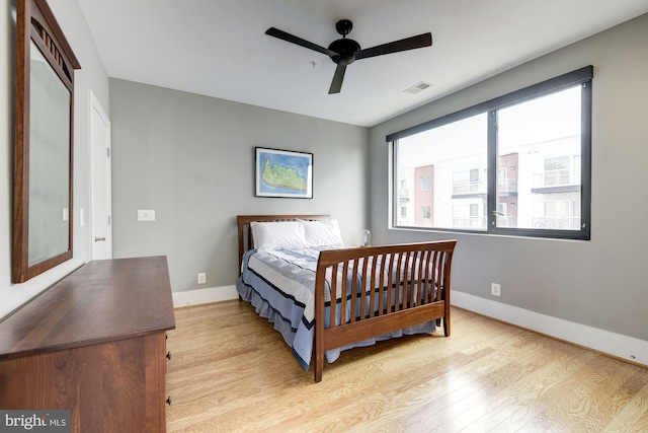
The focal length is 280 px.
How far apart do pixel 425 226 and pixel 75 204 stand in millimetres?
3651

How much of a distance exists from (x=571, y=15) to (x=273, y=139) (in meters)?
3.10

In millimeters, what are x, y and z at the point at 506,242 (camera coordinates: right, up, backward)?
(1843, -265, -2830)

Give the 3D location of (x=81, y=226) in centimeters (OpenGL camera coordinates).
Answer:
(-158, -7, -183)

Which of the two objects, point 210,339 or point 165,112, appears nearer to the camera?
point 210,339

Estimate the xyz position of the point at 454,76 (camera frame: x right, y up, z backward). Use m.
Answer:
(1.37, 1.47, -2.95)

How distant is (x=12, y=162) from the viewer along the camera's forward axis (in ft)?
3.26

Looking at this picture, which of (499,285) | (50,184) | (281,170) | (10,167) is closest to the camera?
(10,167)

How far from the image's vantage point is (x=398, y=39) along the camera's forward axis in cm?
229

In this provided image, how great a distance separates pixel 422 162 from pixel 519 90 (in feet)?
4.59

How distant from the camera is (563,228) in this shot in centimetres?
250

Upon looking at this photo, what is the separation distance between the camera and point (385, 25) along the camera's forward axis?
2129 millimetres

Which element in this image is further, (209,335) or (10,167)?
(209,335)

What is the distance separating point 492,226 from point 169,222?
3592mm

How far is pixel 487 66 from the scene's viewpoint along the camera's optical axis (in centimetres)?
275

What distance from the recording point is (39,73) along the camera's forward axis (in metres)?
1.17

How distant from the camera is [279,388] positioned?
5.86 feet

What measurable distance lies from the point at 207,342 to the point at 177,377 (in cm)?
53

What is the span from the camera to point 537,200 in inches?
105

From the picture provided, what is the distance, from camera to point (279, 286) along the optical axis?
2.40m

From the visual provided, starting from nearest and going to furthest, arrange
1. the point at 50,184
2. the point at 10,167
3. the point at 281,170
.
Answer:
the point at 10,167 < the point at 50,184 < the point at 281,170

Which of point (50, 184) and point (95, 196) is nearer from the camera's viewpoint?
point (50, 184)

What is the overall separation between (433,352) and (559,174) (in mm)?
1935
